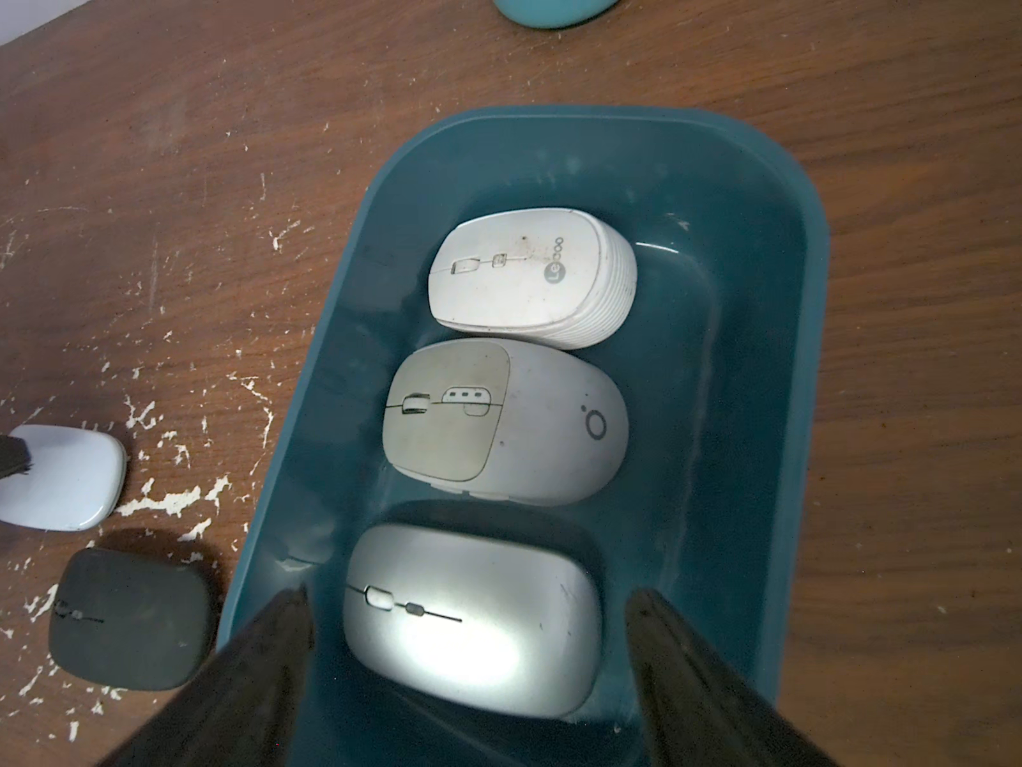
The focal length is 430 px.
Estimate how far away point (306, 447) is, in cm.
17.1
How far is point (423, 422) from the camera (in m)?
0.182
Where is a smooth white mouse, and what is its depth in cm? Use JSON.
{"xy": [506, 419], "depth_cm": 16.5}
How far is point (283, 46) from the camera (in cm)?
32.8
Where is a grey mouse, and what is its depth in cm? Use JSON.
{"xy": [472, 619], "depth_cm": 16.2}
